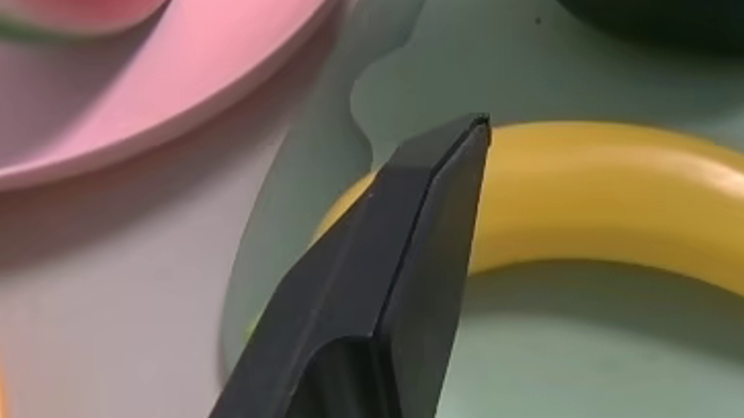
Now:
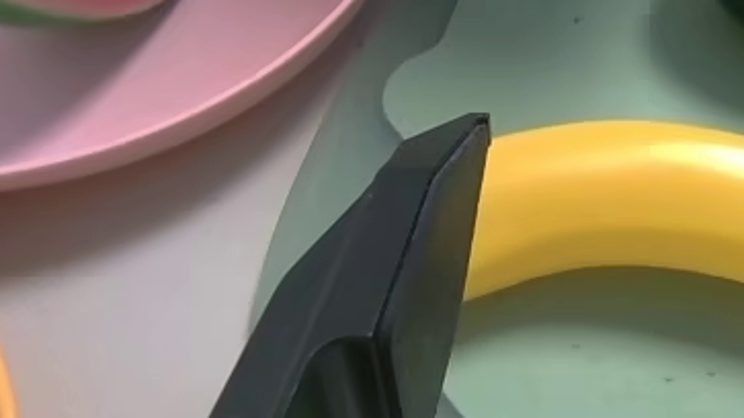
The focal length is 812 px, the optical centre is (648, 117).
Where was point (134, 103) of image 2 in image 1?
[116, 107]
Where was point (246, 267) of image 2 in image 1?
[221, 263]
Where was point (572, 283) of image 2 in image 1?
[528, 276]
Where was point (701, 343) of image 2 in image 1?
[650, 331]
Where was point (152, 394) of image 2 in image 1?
[132, 383]
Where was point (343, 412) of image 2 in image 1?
on the gripper
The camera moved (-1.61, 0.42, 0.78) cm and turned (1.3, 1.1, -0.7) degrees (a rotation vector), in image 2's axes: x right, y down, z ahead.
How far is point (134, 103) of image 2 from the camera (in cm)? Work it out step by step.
Same point in image 1: (116, 107)
Lens distortion: small
Without the rotation = (116, 107) rotated by (-1.3, -1.1, 0.7) degrees = (94, 119)
Shift in x = 94 - 134 = -40 px
Pixels from centre = 94 - 648 = -554 px
Depth = (focal length * move right - pixels from centre * move ahead) / shift = (812 * (-1.61) - (-554) * 0.78) / (-40) = (-1307.32 - (-432.12)) / (-40) = -875.2 / (-40) = 21.9 cm
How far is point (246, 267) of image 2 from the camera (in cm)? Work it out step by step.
Same point in image 1: (221, 263)
Lens distortion: small
Without the rotation = (221, 263) rotated by (-1.3, -1.1, 0.7) degrees = (197, 278)
Shift in x = 197 - 246 = -49 px
Pixels from centre = 197 - 648 = -451 px
Depth = (focal length * move right - pixels from centre * move ahead) / shift = (812 * (-1.61) - (-451) * 0.78) / (-49) = (-1307.32 - (-351.78)) / (-49) = -955.54 / (-49) = 19.5 cm
